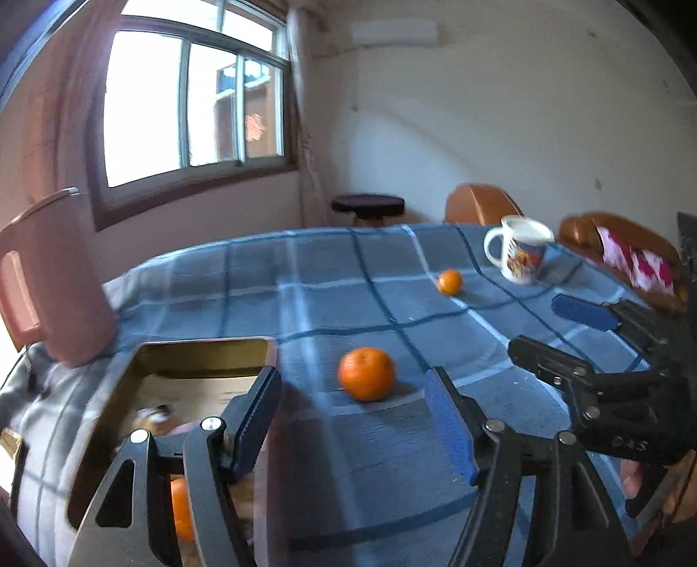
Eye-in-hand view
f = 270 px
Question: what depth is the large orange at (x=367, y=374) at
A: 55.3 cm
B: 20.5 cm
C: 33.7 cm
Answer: B

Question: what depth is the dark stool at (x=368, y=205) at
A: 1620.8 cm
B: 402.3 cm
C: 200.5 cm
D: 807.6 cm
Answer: C

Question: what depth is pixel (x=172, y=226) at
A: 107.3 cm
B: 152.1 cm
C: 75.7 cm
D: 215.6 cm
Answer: A

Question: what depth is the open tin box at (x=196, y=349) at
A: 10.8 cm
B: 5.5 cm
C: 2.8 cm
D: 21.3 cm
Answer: D

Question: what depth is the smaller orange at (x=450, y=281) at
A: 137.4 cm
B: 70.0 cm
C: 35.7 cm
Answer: C

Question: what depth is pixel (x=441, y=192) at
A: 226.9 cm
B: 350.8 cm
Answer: A

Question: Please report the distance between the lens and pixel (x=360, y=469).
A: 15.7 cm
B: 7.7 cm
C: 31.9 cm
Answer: A

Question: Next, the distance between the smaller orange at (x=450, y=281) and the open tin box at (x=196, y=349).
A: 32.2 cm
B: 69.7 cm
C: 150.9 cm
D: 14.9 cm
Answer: A

